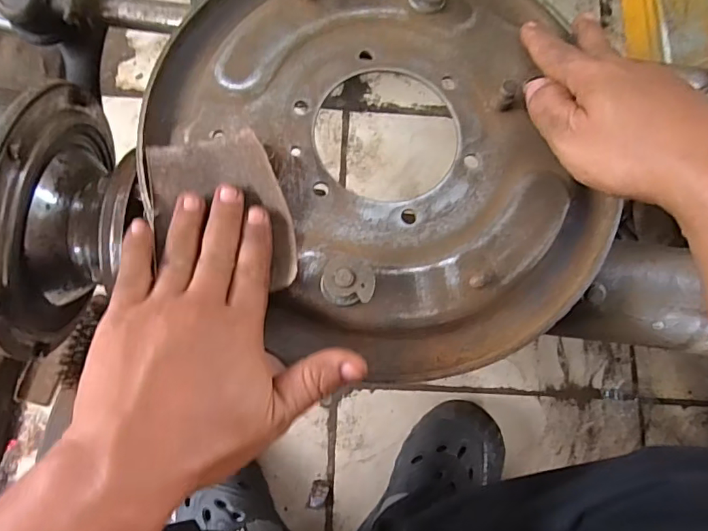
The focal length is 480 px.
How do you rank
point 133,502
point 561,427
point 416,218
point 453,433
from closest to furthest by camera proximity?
point 133,502
point 416,218
point 453,433
point 561,427

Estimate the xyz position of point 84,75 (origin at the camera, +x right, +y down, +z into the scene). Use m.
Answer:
(-0.224, -0.156, 0.401)

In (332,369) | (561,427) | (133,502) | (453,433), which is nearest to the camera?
(133,502)

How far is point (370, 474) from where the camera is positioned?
1.949 ft

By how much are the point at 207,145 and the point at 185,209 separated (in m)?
0.044

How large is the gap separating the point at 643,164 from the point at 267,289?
201mm

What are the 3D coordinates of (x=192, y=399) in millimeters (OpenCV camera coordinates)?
(-72, 60, 209)

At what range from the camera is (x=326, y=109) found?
2.343 feet

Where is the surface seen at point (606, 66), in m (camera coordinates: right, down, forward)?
(0.137, -0.108, 0.272)

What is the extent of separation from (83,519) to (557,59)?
0.334 meters

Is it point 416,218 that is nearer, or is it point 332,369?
point 332,369

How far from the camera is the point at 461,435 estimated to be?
0.561m

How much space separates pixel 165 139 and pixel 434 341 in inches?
8.40

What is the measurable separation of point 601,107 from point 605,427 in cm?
51.0

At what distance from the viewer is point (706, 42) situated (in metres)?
0.574

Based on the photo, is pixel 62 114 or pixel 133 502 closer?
pixel 133 502

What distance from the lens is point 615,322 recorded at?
13.02 inches

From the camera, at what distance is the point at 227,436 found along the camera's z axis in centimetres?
21.5

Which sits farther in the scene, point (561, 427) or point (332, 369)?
point (561, 427)

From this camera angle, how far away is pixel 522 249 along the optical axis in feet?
0.980

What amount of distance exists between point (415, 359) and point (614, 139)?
0.158 m

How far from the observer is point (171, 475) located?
0.198m

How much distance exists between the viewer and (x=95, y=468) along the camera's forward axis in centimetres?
18.3
